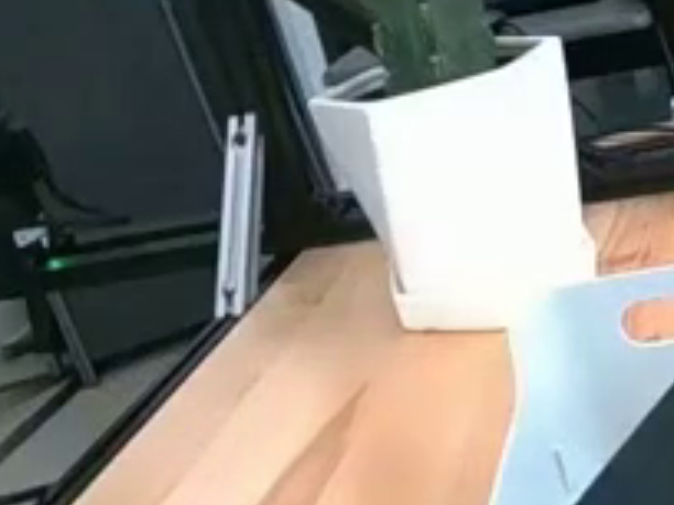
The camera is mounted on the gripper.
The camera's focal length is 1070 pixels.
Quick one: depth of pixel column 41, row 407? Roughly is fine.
284 cm
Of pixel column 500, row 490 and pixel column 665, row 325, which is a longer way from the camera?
pixel column 665, row 325
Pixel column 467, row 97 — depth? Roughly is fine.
55 cm
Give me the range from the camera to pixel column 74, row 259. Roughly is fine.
91 cm
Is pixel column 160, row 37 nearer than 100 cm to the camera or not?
no
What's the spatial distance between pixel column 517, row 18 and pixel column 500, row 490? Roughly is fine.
92 cm
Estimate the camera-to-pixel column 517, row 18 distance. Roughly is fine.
118 cm
